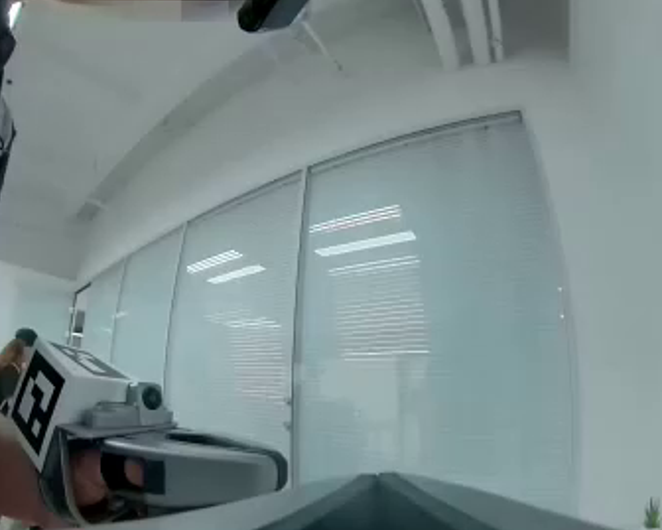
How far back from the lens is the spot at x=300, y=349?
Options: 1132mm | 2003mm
1132mm
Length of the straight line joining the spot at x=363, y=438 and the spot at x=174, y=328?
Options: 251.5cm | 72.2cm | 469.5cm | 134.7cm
134.7cm
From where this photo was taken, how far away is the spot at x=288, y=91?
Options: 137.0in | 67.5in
67.5in
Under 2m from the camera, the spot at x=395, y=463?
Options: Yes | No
Yes
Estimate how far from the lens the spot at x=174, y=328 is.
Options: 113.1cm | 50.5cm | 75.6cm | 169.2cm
169.2cm
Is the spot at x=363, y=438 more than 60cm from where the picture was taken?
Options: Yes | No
Yes
